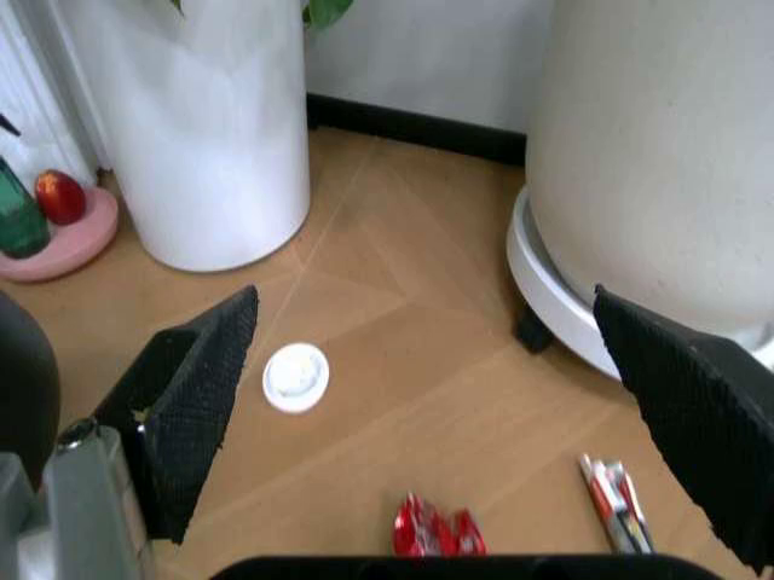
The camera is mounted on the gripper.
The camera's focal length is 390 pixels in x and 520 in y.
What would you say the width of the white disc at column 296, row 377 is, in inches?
About 3.7 inches across.
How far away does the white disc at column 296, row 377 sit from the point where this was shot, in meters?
Maybe 0.556 meters.
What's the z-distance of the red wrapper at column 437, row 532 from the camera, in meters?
Its depth is about 0.403 meters.
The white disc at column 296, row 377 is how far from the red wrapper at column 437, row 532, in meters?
It's about 0.255 meters.
